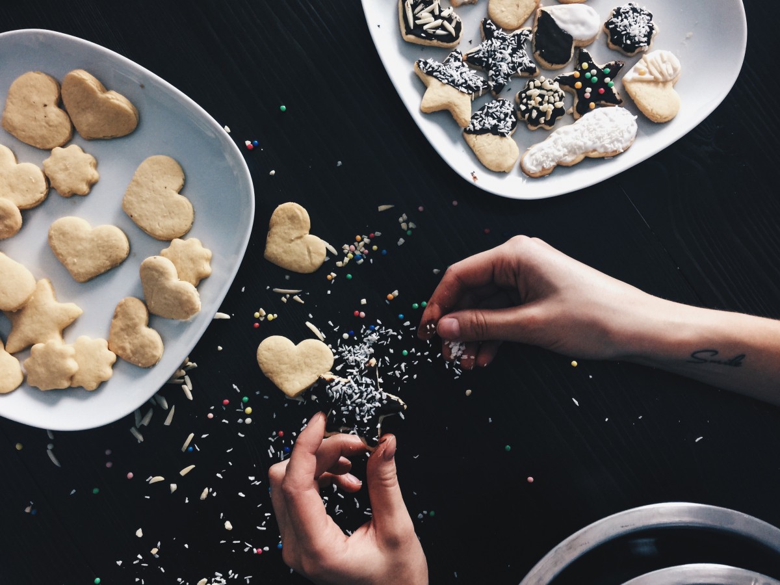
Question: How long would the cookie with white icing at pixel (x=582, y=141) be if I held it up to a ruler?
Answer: Around 0.077 m.

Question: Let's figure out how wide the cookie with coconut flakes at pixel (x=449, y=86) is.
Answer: Around 0.046 m.

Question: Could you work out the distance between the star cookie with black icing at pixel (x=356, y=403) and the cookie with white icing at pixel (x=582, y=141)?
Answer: Around 0.215 m.

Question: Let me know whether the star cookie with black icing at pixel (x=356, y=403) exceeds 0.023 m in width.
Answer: Yes.

